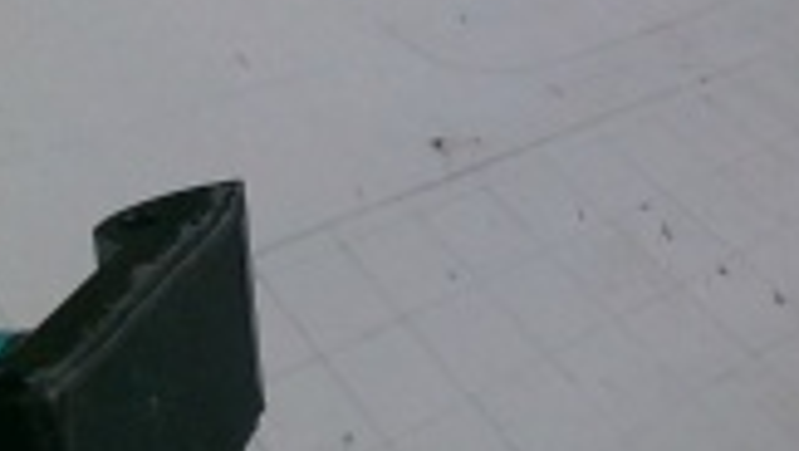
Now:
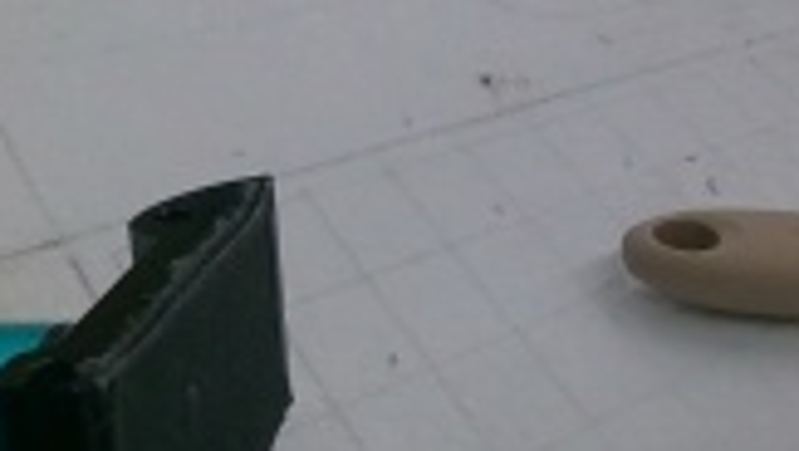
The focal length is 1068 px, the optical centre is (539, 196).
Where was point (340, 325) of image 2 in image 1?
[296, 408]
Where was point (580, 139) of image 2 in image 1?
[533, 196]
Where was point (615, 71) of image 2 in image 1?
[567, 122]
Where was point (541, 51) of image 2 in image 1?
[493, 108]
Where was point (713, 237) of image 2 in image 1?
moved
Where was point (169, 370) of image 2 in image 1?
on the gripper
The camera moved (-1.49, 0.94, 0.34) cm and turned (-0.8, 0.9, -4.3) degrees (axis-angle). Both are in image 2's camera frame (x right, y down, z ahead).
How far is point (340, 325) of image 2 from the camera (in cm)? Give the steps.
In image 1: (296, 408)
Lens distortion: small
Without the rotation = (296, 408) rotated by (0.8, -0.9, 4.3) degrees = (264, 374)
Parallax in x = 264 − 340 = -76 px
Pixels from centre = 264 − 539 = -275 px
Depth = (focal length × move right − pixels from centre × move ahead) ÷ parallax = (1068 × (-1.49) − (-275) × 0.34) ÷ (-76) = (-1591.32 − (-93.5)) ÷ (-76) = -1497.82 ÷ (-76) = 19.7 cm
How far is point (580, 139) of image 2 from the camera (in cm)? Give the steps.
In image 1: (533, 196)
Lens distortion: small
Without the rotation = (533, 196) rotated by (0.8, -0.9, 4.3) degrees = (517, 180)
Parallax in x = 517 − 580 = -63 px
Pixels from centre = 517 − 539 = -22 px
Depth = (focal length × move right − pixels from centre × move ahead) ÷ parallax = (1068 × (-1.49) − (-22) × 0.34) ÷ (-63) = (-1591.32 − (-7.48)) ÷ (-63) = -1583.84 ÷ (-63) = 25.1 cm
